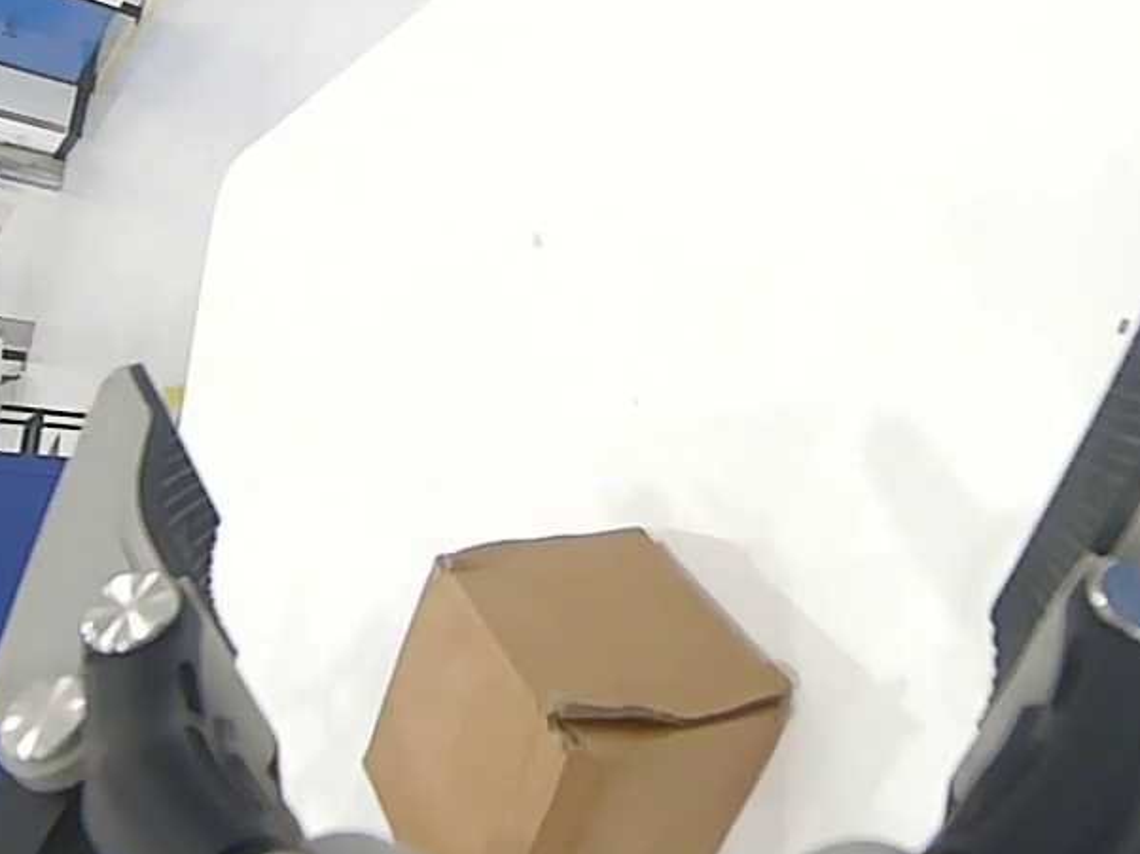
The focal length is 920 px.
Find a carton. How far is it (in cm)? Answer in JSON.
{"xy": [567, 680], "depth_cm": 22.6}
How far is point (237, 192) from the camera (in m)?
0.801
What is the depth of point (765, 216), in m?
0.312
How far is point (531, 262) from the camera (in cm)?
41.9
